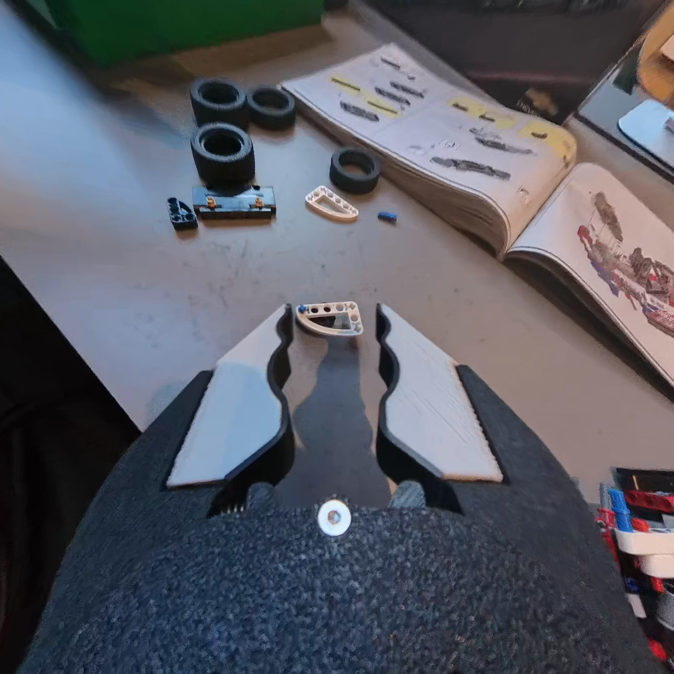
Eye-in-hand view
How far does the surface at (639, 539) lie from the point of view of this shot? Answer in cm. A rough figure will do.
approx. 12 centimeters
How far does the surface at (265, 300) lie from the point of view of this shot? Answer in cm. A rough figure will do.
approx. 18 centimeters
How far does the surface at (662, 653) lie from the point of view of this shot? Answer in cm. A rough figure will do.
approx. 12 centimeters
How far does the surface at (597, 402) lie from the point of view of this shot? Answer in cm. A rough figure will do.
approx. 20 centimeters
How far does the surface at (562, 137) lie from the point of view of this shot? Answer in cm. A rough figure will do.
approx. 29 centimeters
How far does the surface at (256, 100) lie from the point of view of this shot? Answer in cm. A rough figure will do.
approx. 25 centimeters
